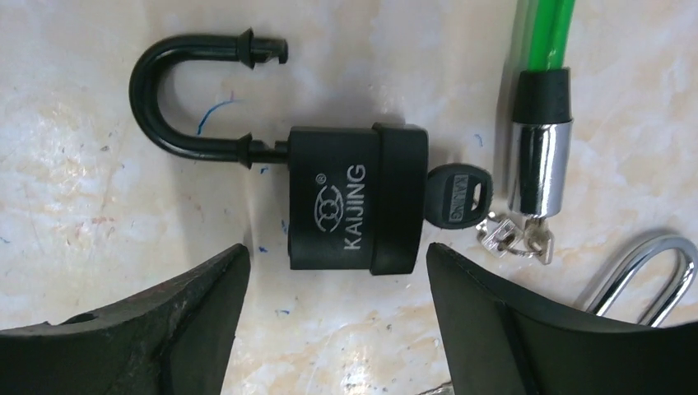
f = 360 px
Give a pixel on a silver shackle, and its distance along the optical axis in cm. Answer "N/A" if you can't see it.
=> [649, 276], 20.1 centimetres
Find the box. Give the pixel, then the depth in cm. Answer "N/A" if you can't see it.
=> N/A
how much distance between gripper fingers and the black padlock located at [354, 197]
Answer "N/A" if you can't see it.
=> 3.4 centimetres
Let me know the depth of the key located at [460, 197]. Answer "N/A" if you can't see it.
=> 13.6 centimetres
